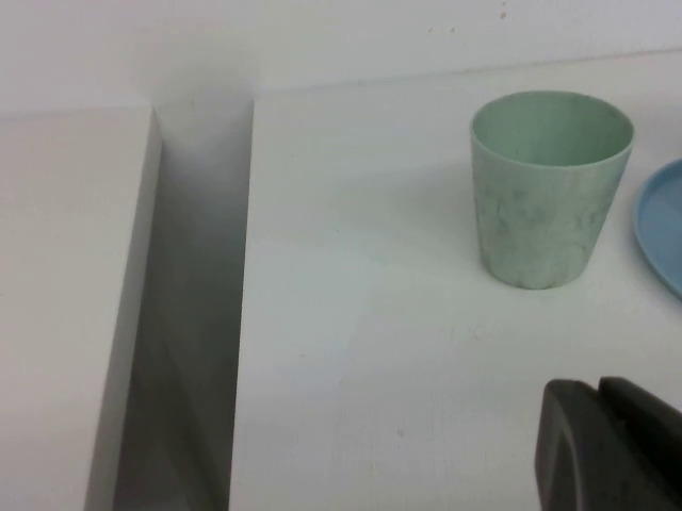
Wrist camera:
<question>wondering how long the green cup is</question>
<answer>around 10.9cm</answer>
